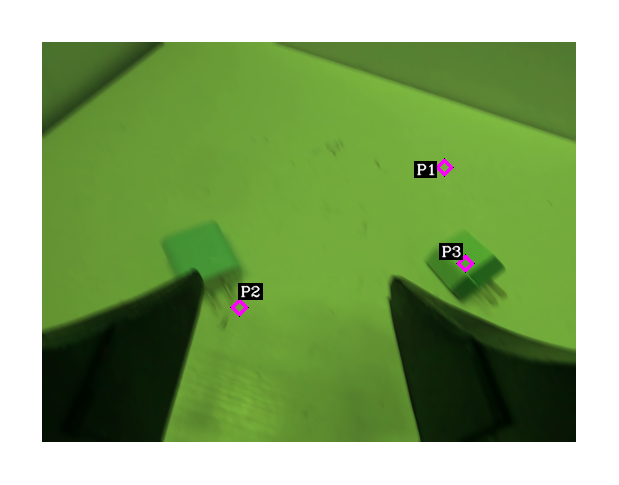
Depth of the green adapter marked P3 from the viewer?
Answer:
roughly 0.254 metres
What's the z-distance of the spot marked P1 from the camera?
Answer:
roughly 0.360 metres
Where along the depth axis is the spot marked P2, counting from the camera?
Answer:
roughly 0.230 metres
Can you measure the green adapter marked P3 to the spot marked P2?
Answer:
roughly 0.176 metres
